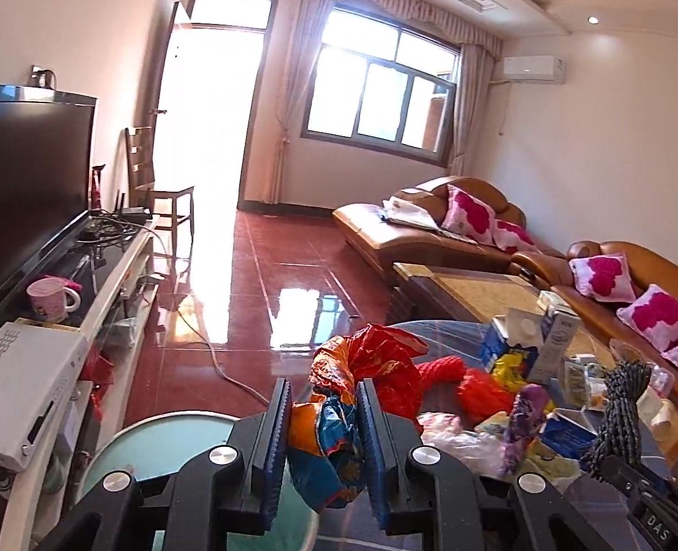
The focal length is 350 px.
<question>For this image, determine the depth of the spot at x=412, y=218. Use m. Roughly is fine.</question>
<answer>around 2.5 m</answer>
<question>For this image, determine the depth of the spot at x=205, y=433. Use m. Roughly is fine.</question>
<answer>around 0.3 m</answer>
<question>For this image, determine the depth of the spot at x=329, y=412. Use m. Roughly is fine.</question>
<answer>around 0.1 m</answer>
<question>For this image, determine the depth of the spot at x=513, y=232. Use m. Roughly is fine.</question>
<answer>around 2.7 m</answer>
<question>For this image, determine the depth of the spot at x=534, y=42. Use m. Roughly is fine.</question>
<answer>around 3.0 m</answer>
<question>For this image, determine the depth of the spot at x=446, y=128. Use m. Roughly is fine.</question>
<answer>around 4.0 m</answer>
